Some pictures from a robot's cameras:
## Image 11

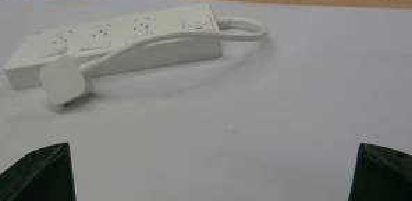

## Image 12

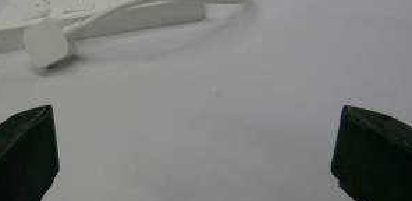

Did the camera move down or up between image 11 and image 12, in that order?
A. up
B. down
B
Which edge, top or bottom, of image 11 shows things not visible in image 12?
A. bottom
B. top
B
